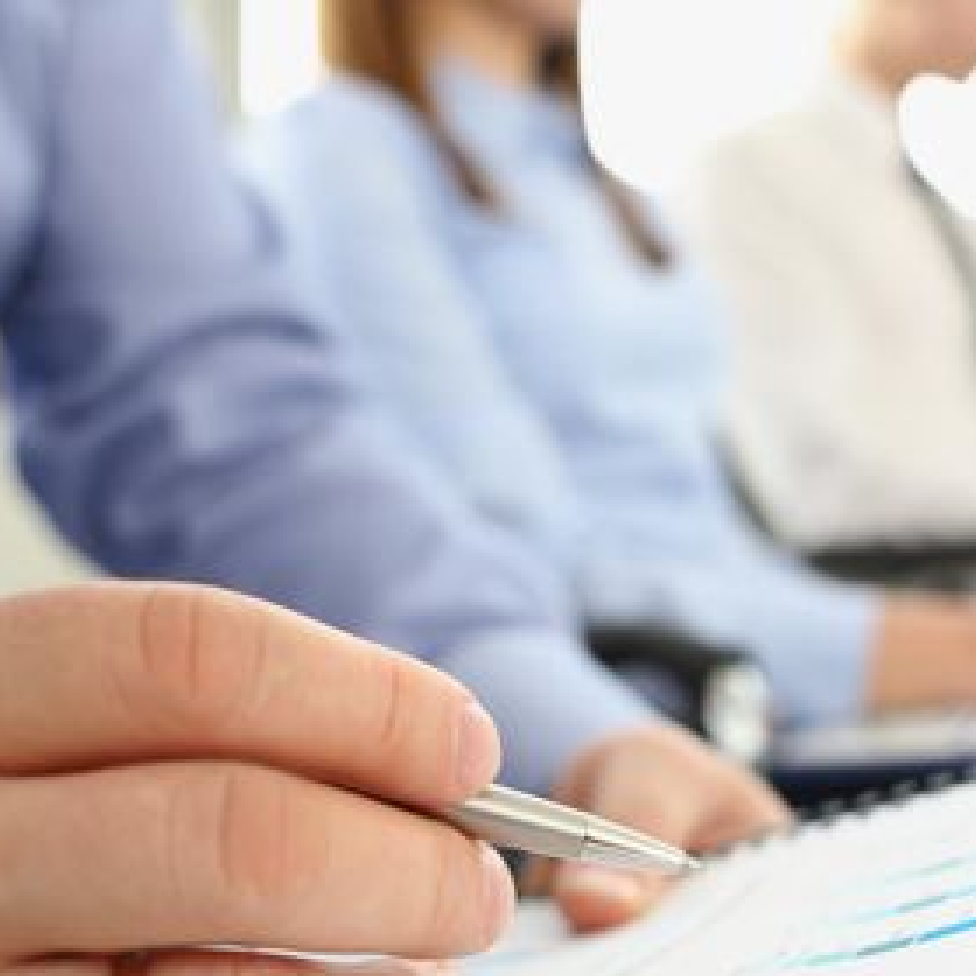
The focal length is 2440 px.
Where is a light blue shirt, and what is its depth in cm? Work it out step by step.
Pixel: (554, 365)
Edge pixels: (323, 92), (848, 715)
Size in pixels = √((848 - 323)² + (715 - 92)²) = 815 px
Real size ≈ 50.9 cm
Depth = focal length · real size / size in pixels = 2440 · 50.9 / 815 = 152.4 cm
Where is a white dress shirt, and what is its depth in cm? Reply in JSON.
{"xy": [886, 351], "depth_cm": 227.4}
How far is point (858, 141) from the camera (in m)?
2.342
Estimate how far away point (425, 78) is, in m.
1.538
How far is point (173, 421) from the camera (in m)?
1.038
